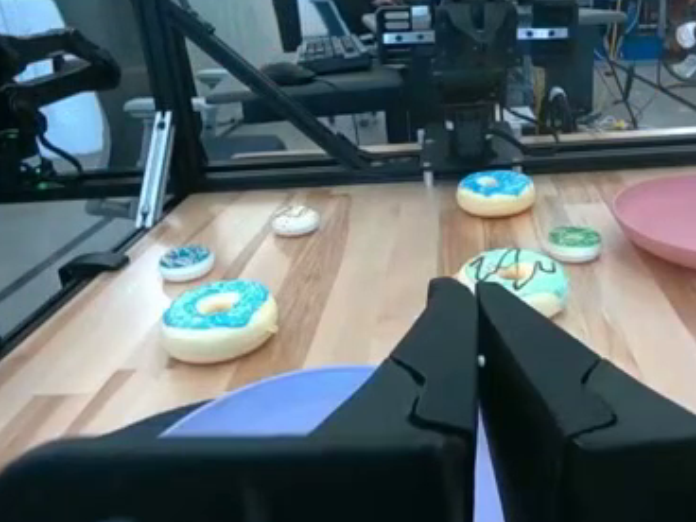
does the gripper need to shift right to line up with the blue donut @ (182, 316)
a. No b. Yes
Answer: a.
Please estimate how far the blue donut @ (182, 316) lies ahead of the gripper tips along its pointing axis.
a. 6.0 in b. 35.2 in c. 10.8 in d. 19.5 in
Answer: c.
